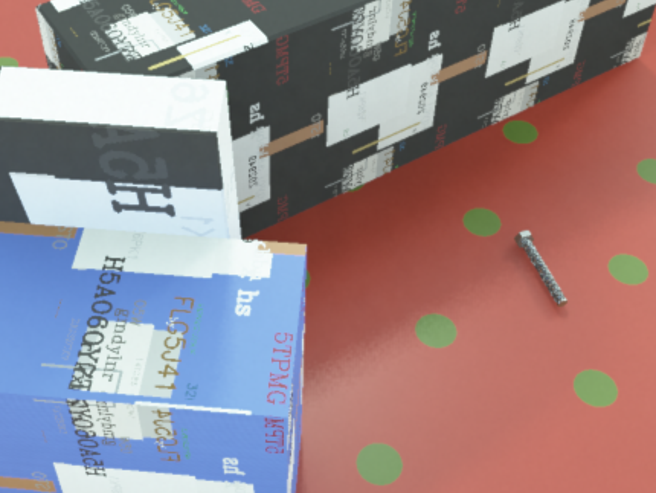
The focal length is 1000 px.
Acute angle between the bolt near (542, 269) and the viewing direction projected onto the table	20 deg
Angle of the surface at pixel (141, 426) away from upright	0 deg
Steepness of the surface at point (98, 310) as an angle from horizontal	0 deg
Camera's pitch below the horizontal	50 deg
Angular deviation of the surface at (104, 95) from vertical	79 deg
